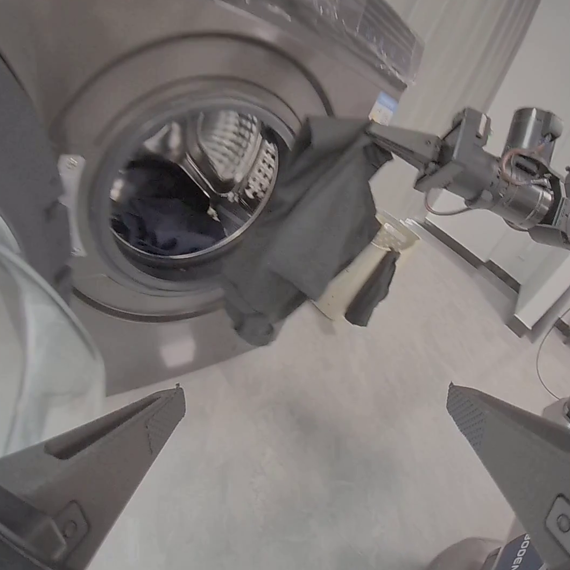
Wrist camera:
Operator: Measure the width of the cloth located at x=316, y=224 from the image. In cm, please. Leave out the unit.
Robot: 11.1
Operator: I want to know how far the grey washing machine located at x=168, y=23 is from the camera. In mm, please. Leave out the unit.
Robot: 201
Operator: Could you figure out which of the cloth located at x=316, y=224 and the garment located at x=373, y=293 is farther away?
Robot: garment
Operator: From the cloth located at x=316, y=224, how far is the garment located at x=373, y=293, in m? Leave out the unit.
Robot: 0.644
